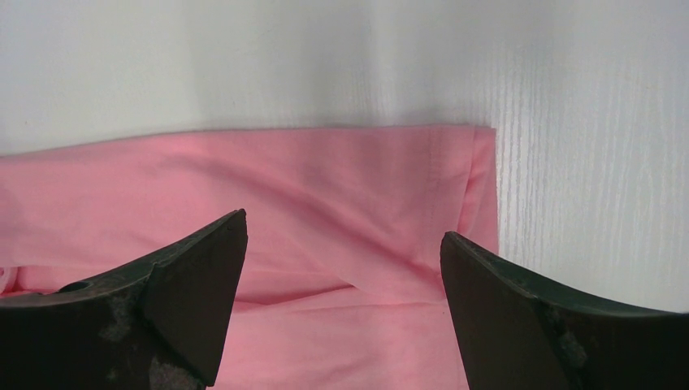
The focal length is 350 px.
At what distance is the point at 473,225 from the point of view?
21.6 cm

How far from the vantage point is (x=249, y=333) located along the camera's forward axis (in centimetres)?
26.6

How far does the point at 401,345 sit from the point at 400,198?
0.106 meters

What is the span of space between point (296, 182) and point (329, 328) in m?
0.109

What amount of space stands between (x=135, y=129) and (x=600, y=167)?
0.296 m

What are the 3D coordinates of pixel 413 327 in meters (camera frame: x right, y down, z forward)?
(0.046, 0.090, 0.240)

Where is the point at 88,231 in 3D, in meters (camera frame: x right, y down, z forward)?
(-0.203, 0.028, 0.273)

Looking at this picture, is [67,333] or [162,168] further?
[162,168]

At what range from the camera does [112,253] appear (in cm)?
27.3

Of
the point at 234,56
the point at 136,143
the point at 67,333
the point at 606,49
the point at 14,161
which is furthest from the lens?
the point at 14,161

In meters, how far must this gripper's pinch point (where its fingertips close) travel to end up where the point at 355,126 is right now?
0.089

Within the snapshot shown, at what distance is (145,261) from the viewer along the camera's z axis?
104 millimetres

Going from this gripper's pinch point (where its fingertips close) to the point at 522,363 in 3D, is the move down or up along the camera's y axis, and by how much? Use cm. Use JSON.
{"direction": "down", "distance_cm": 2.1}

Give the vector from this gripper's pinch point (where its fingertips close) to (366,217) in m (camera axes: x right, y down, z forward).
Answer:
(0.016, -0.003, 0.078)

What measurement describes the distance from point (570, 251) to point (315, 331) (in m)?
0.176

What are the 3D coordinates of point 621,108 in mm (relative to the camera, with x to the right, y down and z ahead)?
(147, -47, 186)

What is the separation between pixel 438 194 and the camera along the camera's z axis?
0.215m

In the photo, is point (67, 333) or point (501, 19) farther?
point (501, 19)

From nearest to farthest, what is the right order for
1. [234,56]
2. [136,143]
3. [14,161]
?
[234,56]
[136,143]
[14,161]

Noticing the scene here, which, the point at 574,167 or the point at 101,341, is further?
the point at 574,167

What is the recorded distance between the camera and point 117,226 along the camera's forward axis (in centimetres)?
26.6

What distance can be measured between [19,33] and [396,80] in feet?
0.865

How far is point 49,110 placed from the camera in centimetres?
25.3

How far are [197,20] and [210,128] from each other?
0.067m

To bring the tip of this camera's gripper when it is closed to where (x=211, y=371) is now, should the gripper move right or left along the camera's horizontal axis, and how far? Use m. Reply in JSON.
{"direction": "left", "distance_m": 0.041}

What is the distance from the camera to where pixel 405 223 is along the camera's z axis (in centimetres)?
22.4

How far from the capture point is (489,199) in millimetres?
210
